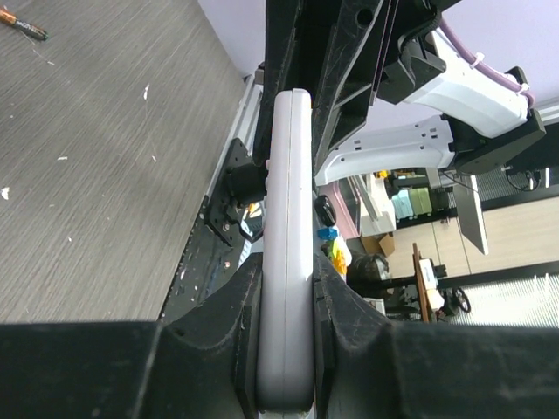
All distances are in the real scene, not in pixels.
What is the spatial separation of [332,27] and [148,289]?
1.083 feet

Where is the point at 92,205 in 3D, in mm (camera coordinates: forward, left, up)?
(373, 183, 4)

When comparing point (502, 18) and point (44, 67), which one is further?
point (502, 18)

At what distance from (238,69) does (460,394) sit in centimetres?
82.3

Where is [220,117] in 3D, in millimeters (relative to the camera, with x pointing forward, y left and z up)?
(646, 100, 157)

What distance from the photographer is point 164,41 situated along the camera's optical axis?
55.1cm

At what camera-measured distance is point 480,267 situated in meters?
4.00

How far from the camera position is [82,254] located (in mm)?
352

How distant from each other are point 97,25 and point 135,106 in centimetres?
9.6

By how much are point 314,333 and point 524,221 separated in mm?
4902

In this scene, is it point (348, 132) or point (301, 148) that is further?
point (348, 132)

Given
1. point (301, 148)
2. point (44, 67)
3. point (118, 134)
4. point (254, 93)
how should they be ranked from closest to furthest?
point (301, 148), point (44, 67), point (118, 134), point (254, 93)

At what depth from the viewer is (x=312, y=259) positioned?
12.4 cm

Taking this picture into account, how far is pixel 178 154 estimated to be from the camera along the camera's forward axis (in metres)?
0.52

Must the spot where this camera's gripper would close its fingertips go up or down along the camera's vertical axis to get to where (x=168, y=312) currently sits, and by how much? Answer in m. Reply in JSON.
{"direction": "down", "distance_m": 0.097}

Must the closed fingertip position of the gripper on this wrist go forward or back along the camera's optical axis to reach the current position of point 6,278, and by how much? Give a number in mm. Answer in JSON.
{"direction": "forward", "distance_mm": 139}

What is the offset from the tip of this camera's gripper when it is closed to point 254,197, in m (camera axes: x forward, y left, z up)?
(0.437, 0.040, 0.037)

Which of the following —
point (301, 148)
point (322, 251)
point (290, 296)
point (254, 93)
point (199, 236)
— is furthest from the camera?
point (322, 251)

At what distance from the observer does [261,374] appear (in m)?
0.10

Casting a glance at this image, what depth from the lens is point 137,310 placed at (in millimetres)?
392

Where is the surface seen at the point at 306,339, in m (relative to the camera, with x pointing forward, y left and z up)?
(0.104, -0.007, -0.036)

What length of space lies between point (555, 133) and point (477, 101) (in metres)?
0.67

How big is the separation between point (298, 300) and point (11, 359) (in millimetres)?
84

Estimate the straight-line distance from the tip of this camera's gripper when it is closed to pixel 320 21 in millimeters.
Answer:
133

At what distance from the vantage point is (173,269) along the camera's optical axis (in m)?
0.46

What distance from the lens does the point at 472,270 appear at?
158.00 inches

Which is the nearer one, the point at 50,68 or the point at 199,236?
the point at 50,68
